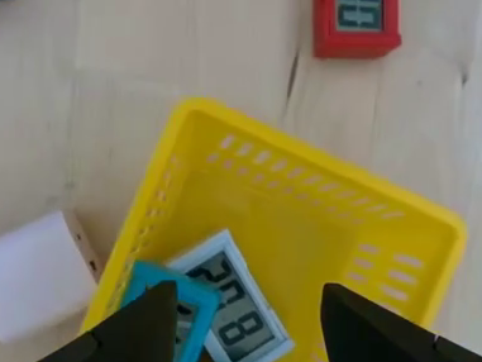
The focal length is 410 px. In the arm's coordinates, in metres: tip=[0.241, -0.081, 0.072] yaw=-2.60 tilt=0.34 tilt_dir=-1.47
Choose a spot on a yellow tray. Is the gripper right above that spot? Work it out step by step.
Yellow tray: at (409, 237)
Spot straight below the gripper: (211, 267)
Gap right in the picture: about 0.076 m
Gap up in the picture: about 0.012 m
Picture right, in the arm's axes = (cos(yaw), sin(yaw)) = (cos(-2.60), sin(-2.60)) = (-0.857, -0.516)
Picture up, in the arm's axes = (-sin(yaw), cos(yaw)) = (0.516, -0.857)
Move = gap right * picture right + gap up * picture up = 0.076 * (-0.857, -0.516) + 0.012 * (0.516, -0.857) = (-0.059, -0.050) m
Target = tip + move = (0.241, -0.081) + (-0.059, -0.050) = (0.182, -0.131) m
Distance to move = sqrt((-0.059)^2 + (-0.050)^2) = 0.077 m
Lined up (within 0.02 m)? 0.077 >= 0.02, so no
